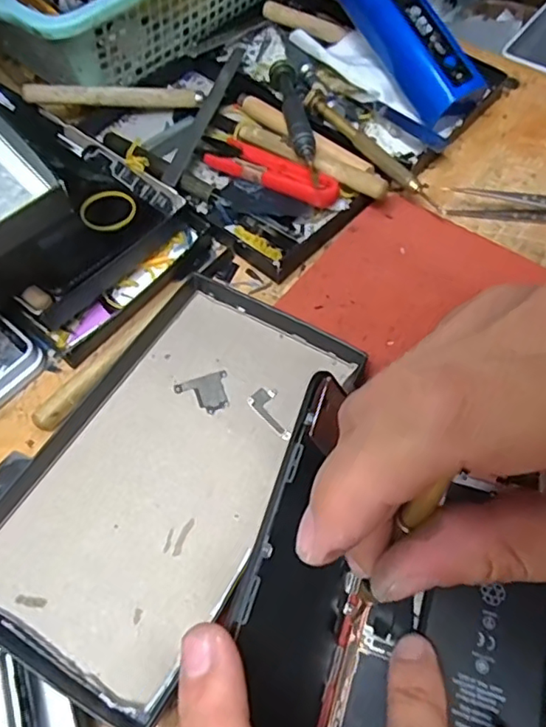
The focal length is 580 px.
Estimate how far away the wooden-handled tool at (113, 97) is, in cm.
35.0
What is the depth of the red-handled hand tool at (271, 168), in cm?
32.5
